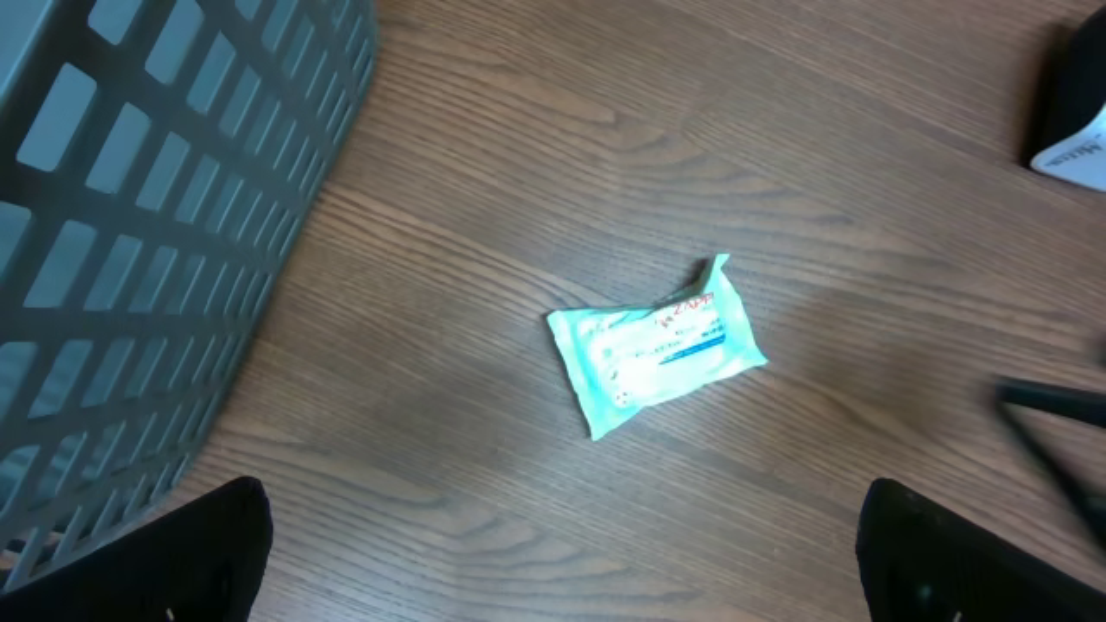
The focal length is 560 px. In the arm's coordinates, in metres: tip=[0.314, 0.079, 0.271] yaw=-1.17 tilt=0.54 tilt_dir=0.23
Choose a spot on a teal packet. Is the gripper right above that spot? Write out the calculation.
Teal packet: at (643, 353)
Where the gripper would land: (510, 395)
Error right in the picture ≈ 0.081 m
Error up in the picture ≈ 0.029 m
Picture right, in the arm's axes = (cos(yaw), sin(yaw)) = (cos(-1.17), sin(-1.17)) = (0.390, -0.921)
Picture up, in the arm's axes = (-sin(yaw), cos(yaw)) = (0.921, 0.390)
Move = error right * picture right + error up * picture up = 0.081 * (0.390, -0.921) + 0.029 * (0.921, 0.390) = (0.058, -0.063) m
Target = tip + move = (0.314, 0.079) + (0.058, -0.063) = (0.372, 0.016) m
Distance to move = sqrt(0.058^2 + (-0.063)^2) = 0.086 m
Lined up (within 0.02 m)? 0.086 >= 0.02, so no
